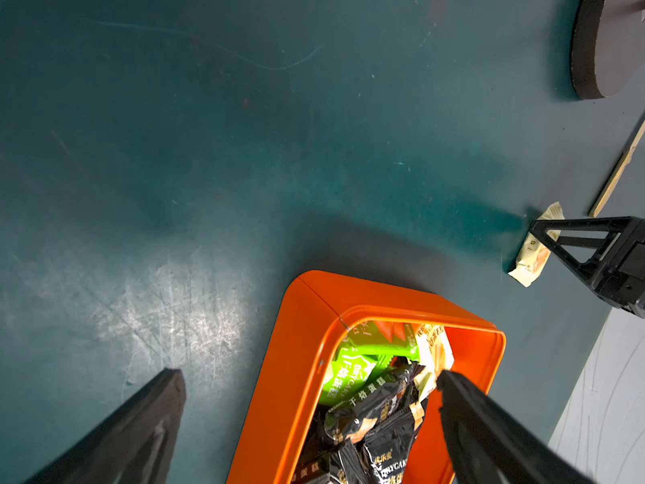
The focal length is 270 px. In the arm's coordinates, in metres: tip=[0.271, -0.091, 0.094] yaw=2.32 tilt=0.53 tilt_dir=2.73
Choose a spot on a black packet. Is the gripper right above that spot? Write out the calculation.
Black packet: at (356, 414)
Going straight down, the gripper lands at: (247, 290)
Offset right in the image ≈ 0.054 m
Offset up in the image ≈ -0.077 m
Image right, in the arm's axes = (cos(yaw), sin(yaw)) = (cos(2.32), sin(2.32)) = (-0.681, 0.732)
Image up, in the arm's axes = (-sin(yaw), cos(yaw)) = (-0.732, -0.681)
Move = offset right * image right + offset up * image up = 0.054 * (-0.681, 0.732) + (-0.077) * (-0.732, -0.681) = (0.020, 0.092) m
New position = tip + move = (0.271, -0.091) + (0.020, 0.092) = (0.291, 0.001) m
Length of the move = sqrt(0.020^2 + 0.092^2) = 0.094 m
Lined up (within 0.02 m)? 0.094 >= 0.02, so no
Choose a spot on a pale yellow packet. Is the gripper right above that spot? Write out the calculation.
Pale yellow packet: at (534, 254)
Going straight down, the gripper lands at: (247, 290)
Offset right in the image ≈ 0.316 m
Offset up in the image ≈ -0.026 m, after correcting for the viewing angle (in raw pixels, the point is above the landing spot)
Image right, in the arm's axes = (cos(yaw), sin(yaw)) = (cos(2.32), sin(2.32)) = (-0.681, 0.732)
Image up, in the arm's axes = (-sin(yaw), cos(yaw)) = (-0.732, -0.681)
Move = offset right * image right + offset up * image up = 0.316 * (-0.681, 0.732) + (-0.026) * (-0.732, -0.681) = (-0.196, 0.249) m
New position = tip + move = (0.271, -0.091) + (-0.196, 0.249) = (0.075, 0.158) m
Length of the move = sqrt((-0.196)^2 + 0.249^2) = 0.317 m
Lined up (within 0.02 m)? 0.317 >= 0.02, so no
